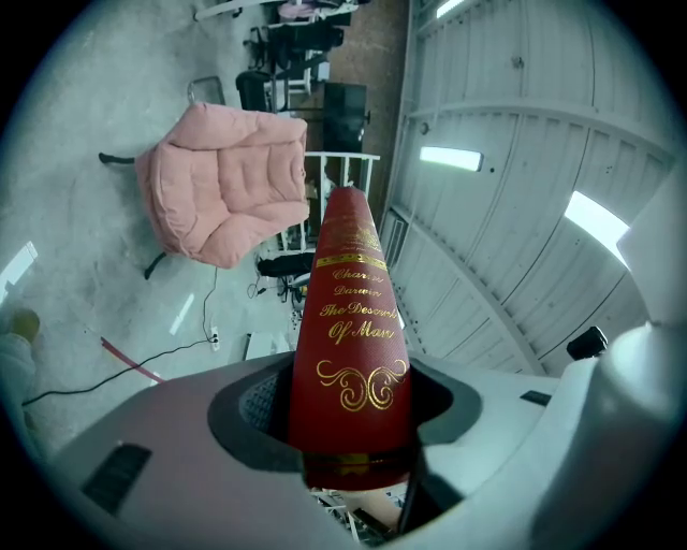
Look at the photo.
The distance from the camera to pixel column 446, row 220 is 88.4 in.
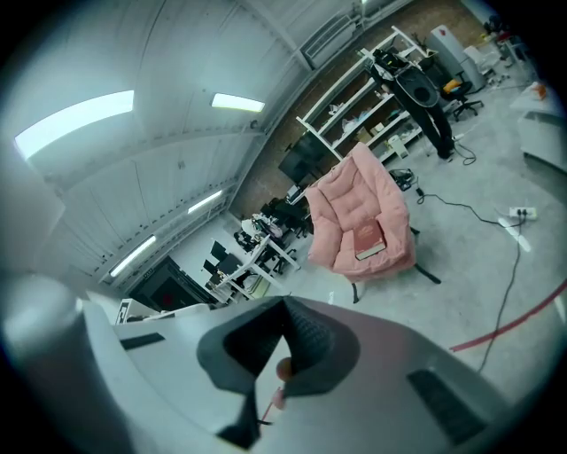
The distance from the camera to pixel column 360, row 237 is 28.9 in.
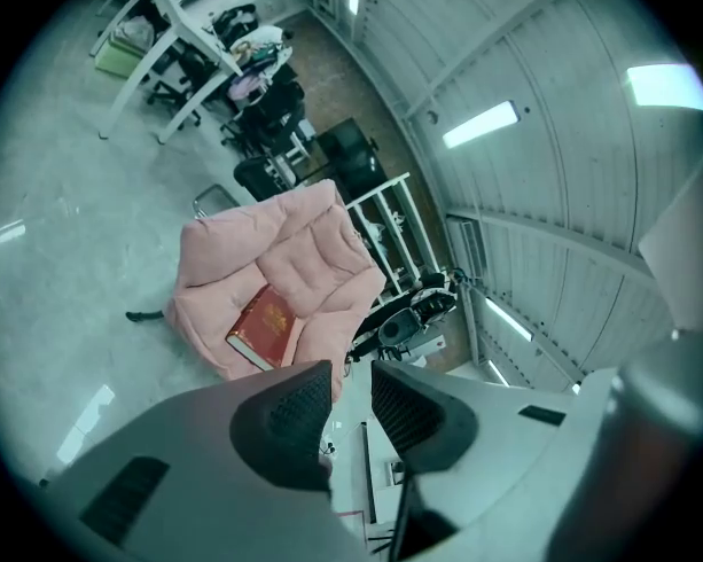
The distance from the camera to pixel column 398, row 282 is 131.8 in.
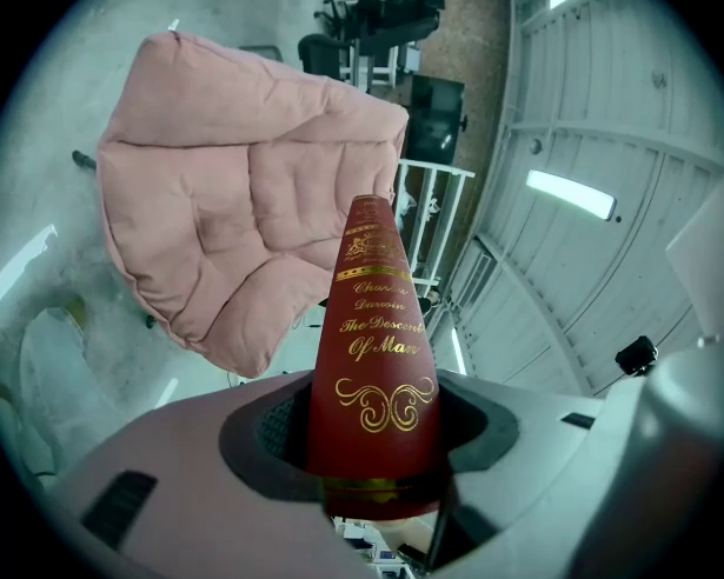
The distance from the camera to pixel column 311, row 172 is 19.4 in.
